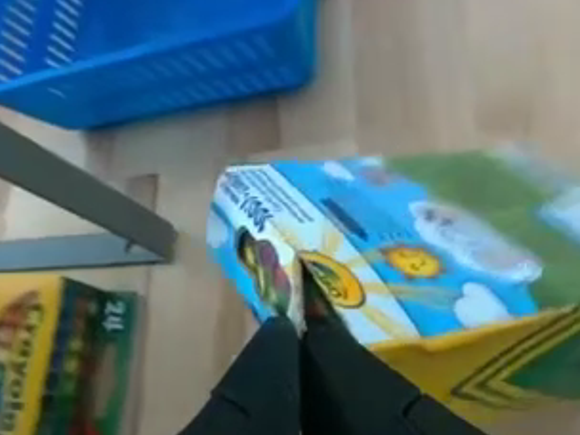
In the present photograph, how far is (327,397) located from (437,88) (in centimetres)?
17.7

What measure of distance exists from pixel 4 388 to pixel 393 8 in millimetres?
212

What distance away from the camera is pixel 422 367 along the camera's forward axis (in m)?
0.11

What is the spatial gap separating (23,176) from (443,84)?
150 millimetres

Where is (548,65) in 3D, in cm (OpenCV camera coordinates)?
(8.9, -5.2, 22.1)

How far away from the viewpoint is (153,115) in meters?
0.27

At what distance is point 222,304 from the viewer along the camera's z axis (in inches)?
9.22

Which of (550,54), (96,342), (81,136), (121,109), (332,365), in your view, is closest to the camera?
(332,365)

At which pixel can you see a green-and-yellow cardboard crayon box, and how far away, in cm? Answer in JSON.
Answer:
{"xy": [495, 294], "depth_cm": 11.5}

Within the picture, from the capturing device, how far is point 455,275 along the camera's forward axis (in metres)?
0.12

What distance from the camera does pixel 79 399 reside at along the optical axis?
9.17 inches

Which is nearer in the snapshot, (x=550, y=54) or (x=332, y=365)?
(x=332, y=365)

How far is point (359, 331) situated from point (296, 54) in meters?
0.14

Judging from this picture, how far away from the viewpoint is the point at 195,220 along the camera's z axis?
0.825ft

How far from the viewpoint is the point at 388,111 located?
0.24 m

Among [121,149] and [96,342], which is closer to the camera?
[96,342]

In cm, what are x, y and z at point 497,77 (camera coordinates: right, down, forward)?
(7.3, -5.0, 22.7)

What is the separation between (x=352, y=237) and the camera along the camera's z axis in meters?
0.12
